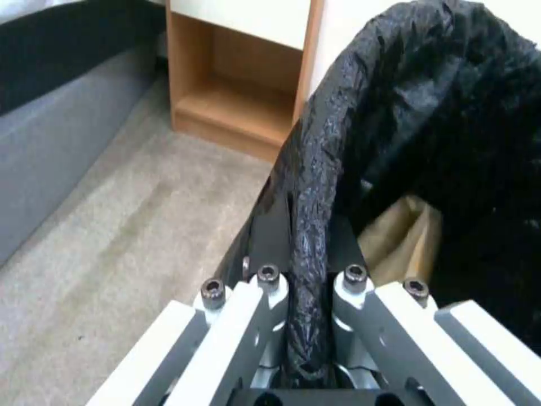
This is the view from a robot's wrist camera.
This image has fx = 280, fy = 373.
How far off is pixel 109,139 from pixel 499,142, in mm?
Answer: That's roughly 886 mm.
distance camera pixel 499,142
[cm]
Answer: 16.7 cm or so.
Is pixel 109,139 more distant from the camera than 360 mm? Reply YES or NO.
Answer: YES
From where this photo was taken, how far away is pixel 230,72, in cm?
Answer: Looks like 110.3 cm.
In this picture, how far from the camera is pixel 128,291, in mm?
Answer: 538 mm from the camera.
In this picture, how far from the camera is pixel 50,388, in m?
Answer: It's 0.419 m away.
